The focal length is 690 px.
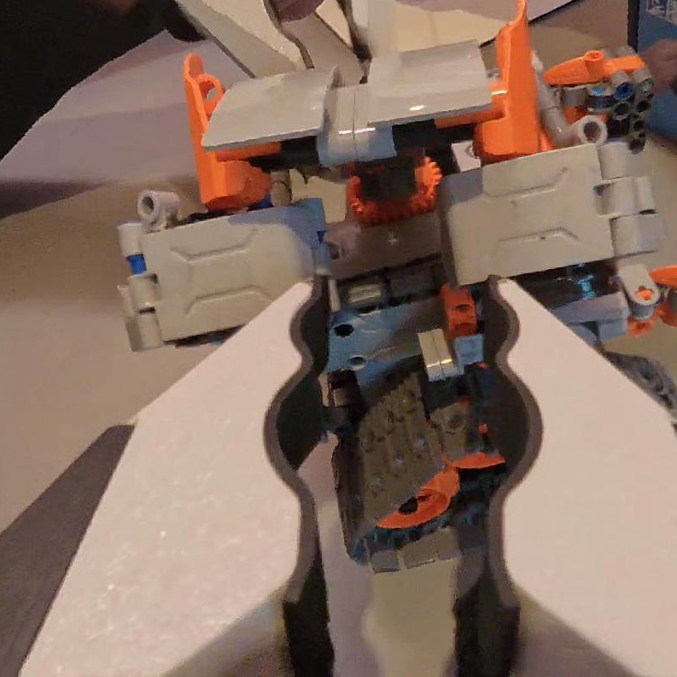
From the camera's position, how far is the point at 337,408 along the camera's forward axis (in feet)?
0.657

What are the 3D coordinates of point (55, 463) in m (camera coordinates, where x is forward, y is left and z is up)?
(0.327, 0.124, -0.057)

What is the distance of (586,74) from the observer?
23.9 cm

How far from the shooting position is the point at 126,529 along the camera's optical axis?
0.080 m

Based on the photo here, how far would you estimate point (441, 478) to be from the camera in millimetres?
217

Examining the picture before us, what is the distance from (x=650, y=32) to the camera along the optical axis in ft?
1.020

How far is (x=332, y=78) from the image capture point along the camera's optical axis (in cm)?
15.7

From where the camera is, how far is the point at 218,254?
156mm

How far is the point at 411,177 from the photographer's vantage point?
16.0 cm

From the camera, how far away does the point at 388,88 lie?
5.75 inches
